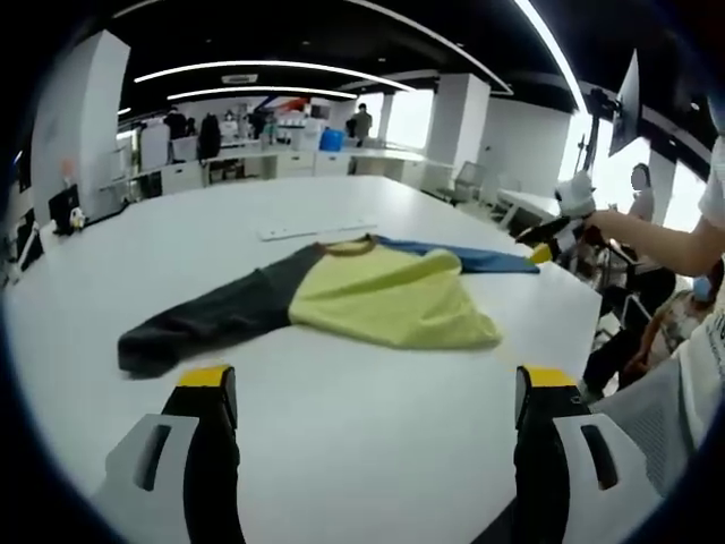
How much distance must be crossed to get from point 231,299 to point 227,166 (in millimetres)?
4735

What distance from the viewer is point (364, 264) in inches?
16.96

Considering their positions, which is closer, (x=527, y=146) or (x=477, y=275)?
(x=477, y=275)

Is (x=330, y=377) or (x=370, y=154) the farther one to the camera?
(x=370, y=154)

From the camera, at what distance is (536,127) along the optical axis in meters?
3.186

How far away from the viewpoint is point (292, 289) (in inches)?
13.40

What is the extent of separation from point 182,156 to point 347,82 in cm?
548.3

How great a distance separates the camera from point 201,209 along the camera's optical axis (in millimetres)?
594

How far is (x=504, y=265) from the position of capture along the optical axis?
1.695 feet

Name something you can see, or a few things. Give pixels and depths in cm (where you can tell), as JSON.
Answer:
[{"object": "blue sleeve", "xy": [482, 260], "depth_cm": 50.6}, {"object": "white table", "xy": [340, 453], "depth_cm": 16.5}, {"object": "seated person", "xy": [679, 338]}, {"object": "thin pale strip", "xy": [317, 230], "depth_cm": 54.0}, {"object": "dark grey sleeve", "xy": [209, 320], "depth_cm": 25.6}]

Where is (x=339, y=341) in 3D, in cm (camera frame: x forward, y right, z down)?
(28.2, -4.1, 8.9)

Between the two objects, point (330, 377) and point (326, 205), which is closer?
point (330, 377)

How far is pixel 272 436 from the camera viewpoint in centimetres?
16.6

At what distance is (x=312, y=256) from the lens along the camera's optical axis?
42.8 cm

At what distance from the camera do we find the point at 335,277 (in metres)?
0.386

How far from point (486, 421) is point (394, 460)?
0.357ft

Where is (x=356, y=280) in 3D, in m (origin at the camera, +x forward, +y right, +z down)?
(0.375, -0.026, 0.019)

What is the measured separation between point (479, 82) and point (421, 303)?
4.765 meters
